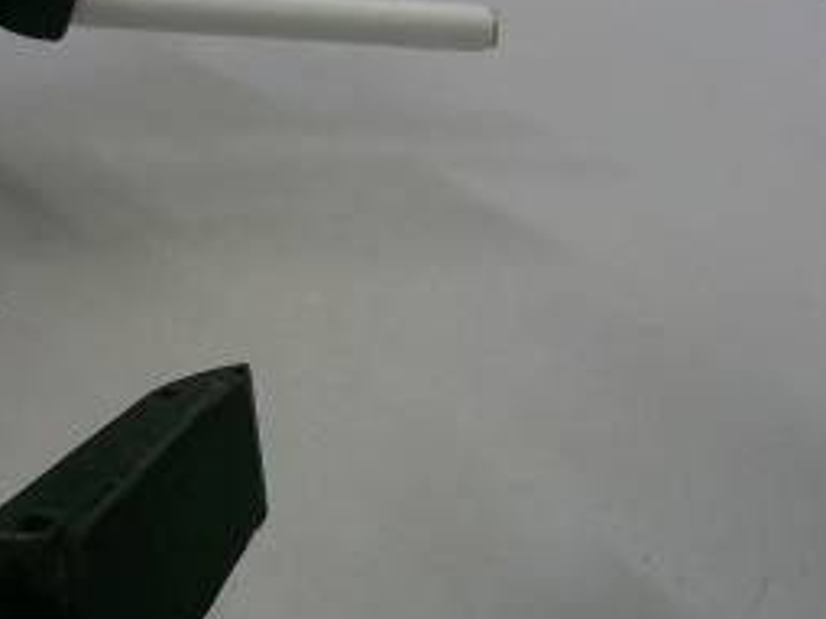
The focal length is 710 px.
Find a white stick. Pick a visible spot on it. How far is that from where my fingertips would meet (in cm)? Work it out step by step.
Where the fingertips would meet: at (576, 384), depth ≈ 11.2 cm
White stick: at (118, 1), depth ≈ 18.8 cm
Forward = object depth − fingertip depth = 18.8 − 11.2 = 7.6 cm
Right of the fingertips ≈ -11.7 cm
Down from the fingertips ≈ -9.8 cm
Total distance = √(forward² + right² + down²) = √(7.6² + (-11.7)² + (-9.8)²) = 17.0 cm
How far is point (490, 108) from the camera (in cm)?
27.2
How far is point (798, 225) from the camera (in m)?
0.223
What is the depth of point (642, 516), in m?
0.152
